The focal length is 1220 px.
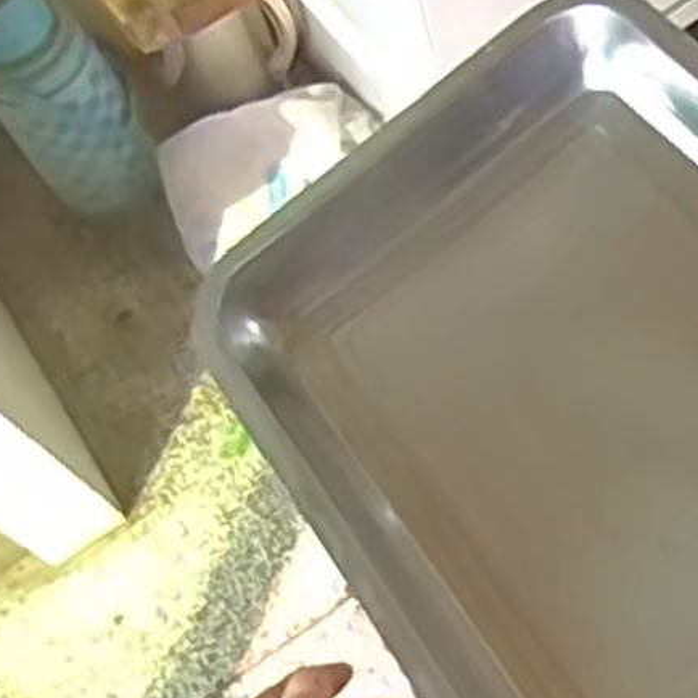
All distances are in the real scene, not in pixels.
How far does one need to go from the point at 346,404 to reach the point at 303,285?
62 mm

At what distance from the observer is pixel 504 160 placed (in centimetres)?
57.1

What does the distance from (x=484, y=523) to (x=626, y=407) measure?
0.08 m

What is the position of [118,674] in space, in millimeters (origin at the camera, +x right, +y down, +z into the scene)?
(-275, 392, 1502)

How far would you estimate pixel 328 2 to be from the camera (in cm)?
156.5

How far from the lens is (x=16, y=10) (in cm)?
150.4

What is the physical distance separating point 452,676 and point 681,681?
3.45 inches

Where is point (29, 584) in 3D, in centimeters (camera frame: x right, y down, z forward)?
(-39.7, 29.4, 156.8)

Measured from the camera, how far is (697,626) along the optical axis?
18.22 inches

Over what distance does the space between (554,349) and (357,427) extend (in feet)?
0.31

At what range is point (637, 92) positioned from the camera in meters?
0.56

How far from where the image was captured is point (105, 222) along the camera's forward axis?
176.8cm

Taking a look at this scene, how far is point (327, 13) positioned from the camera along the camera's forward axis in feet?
5.23

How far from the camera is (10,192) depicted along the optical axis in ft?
6.46

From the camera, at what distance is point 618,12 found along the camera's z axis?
0.55m

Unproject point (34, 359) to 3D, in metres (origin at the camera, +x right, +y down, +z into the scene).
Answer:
(-0.436, 0.014, 1.742)
